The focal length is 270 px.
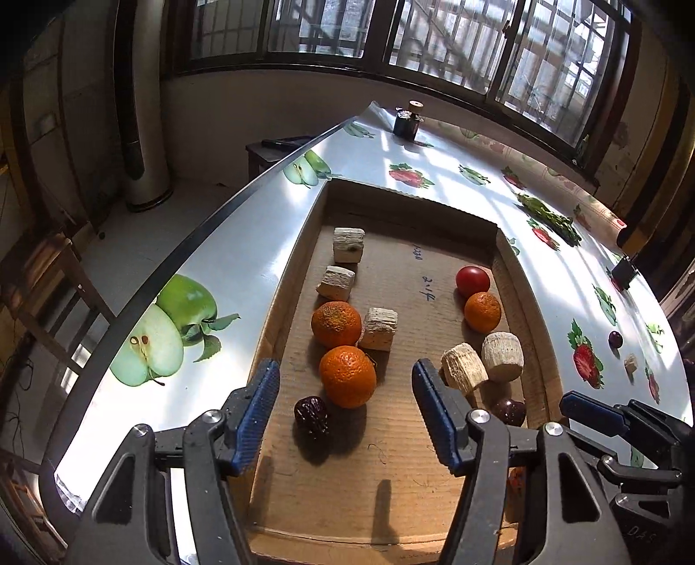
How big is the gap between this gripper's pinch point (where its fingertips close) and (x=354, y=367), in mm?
6

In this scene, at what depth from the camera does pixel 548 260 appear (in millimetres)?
316

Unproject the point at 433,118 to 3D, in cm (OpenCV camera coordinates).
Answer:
(40.7, -81.4, 100.6)

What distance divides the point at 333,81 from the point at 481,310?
1296 mm

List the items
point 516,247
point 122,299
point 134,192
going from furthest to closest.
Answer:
point 134,192, point 122,299, point 516,247

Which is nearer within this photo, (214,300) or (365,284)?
(214,300)

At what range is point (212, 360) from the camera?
0.502 ft

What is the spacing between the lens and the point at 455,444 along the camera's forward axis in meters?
0.066

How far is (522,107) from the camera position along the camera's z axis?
88.8 centimetres

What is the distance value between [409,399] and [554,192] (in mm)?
731

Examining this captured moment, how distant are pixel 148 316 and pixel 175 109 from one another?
5.987ft

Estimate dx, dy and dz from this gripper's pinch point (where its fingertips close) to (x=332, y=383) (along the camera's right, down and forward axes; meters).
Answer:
(-0.006, 0.011, 0.001)

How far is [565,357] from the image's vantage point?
0.676ft

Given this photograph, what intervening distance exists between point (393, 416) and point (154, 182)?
1884 millimetres

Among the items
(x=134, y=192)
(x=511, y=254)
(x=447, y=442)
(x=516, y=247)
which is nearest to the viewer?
(x=447, y=442)

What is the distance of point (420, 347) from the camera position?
0.185 meters

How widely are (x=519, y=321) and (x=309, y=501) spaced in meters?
0.221

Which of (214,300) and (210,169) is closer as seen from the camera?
(214,300)

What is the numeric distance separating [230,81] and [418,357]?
1.616m

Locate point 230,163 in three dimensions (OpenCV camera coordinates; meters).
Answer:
(-0.720, -0.808, 1.413)

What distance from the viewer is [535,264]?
29.9cm

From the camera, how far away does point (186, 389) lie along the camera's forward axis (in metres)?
0.136

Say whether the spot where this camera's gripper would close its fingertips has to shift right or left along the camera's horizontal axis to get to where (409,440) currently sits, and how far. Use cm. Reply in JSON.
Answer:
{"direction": "right", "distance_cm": 3.9}

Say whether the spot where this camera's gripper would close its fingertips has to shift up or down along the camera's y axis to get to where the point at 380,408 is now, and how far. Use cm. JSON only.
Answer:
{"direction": "down", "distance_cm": 3.6}

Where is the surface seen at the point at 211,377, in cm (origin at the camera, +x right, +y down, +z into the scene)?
(-8.4, 5.3, 14.6)

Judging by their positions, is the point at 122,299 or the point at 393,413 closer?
the point at 393,413

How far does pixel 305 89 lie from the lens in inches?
40.49
